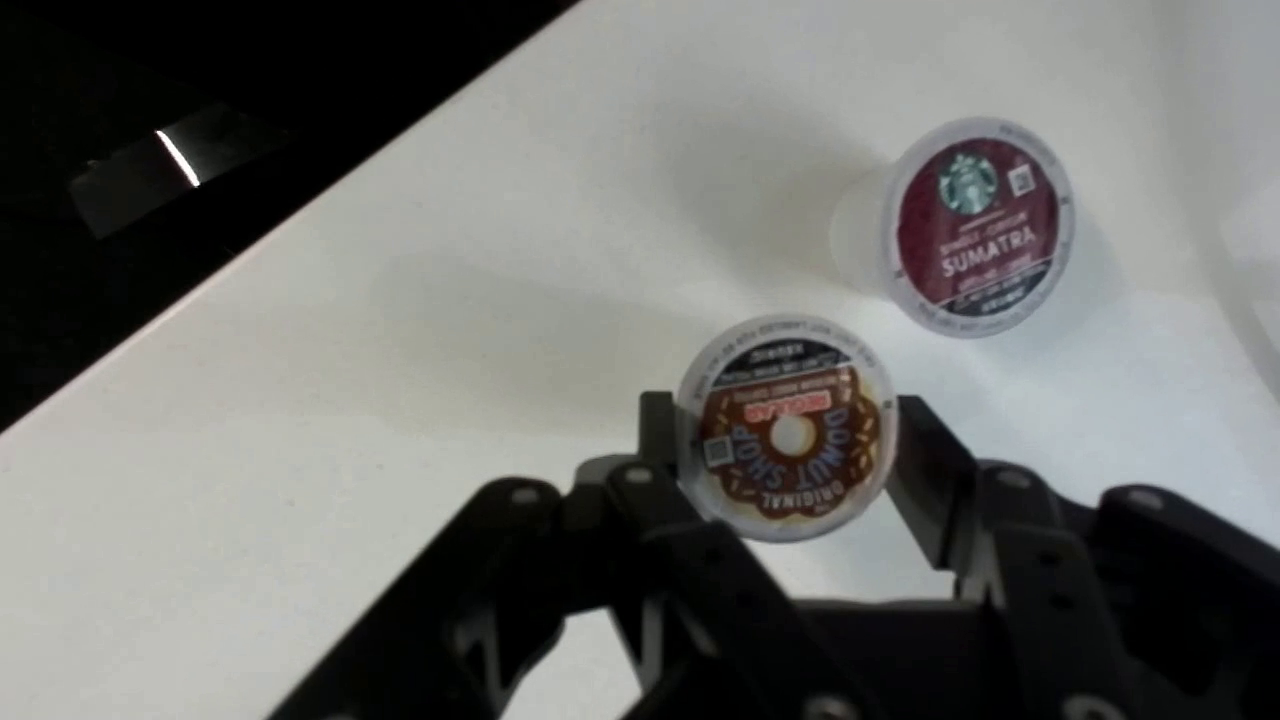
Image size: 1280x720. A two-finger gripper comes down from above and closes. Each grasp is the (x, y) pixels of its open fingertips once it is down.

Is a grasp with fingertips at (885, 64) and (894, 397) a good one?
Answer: Yes

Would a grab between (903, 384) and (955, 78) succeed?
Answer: Yes

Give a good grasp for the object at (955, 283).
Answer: [[911, 367], [914, 94]]

